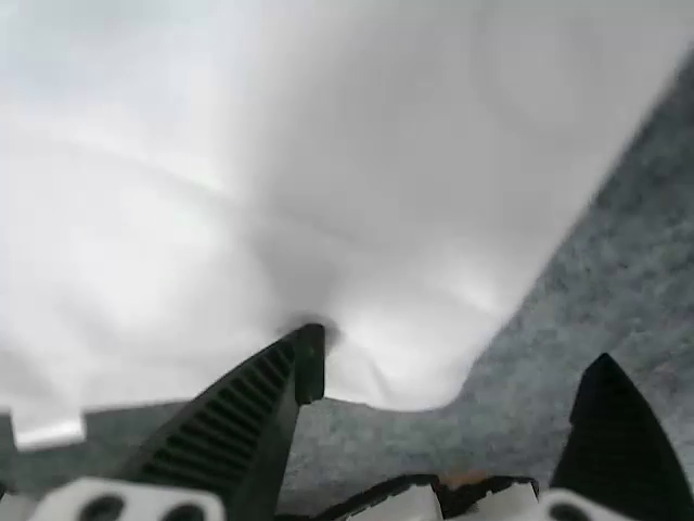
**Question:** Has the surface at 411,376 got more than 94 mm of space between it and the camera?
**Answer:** Yes

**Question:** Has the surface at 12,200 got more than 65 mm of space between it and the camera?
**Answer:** Yes

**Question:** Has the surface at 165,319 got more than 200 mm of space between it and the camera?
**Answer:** No

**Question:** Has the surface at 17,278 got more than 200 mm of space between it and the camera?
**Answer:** No

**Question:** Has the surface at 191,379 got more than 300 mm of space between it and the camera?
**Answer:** No

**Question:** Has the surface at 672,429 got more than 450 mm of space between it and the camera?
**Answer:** No

